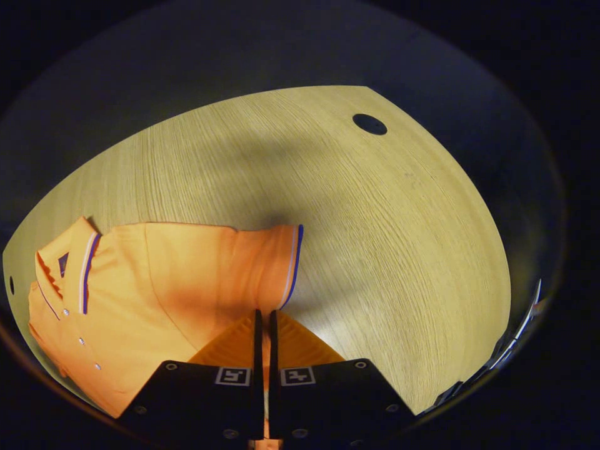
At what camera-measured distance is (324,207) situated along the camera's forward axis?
19.7cm

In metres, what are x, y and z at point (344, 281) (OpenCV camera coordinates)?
(0.042, 0.057, 0.172)

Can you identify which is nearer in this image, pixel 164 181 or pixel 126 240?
pixel 126 240

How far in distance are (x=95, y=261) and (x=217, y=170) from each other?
184 millimetres

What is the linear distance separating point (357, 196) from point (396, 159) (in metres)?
0.107

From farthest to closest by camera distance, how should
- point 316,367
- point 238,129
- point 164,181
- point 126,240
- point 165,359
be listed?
1. point 238,129
2. point 164,181
3. point 126,240
4. point 165,359
5. point 316,367

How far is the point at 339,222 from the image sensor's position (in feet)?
0.633

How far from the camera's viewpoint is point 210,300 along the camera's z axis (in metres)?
0.147

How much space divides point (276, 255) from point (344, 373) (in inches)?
4.62

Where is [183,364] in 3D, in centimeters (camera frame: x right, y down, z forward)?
(-4.8, 7.2, 5.7)

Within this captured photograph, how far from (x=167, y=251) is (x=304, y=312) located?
0.139 meters

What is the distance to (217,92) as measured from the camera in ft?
0.745

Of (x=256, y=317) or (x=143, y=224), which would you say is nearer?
(x=256, y=317)

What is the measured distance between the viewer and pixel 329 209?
196 millimetres

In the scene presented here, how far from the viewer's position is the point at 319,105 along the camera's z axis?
0.268 meters

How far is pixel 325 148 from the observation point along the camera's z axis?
0.228 metres

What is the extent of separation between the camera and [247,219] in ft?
0.591

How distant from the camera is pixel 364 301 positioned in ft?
0.549

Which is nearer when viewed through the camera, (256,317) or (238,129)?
(256,317)

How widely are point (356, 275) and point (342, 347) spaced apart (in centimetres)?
7.8

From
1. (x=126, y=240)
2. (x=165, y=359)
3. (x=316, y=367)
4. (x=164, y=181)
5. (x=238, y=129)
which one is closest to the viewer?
(x=316, y=367)

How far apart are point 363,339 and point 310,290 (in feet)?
0.254

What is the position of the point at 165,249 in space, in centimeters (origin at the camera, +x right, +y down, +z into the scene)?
(-12.5, 2.6, 15.6)
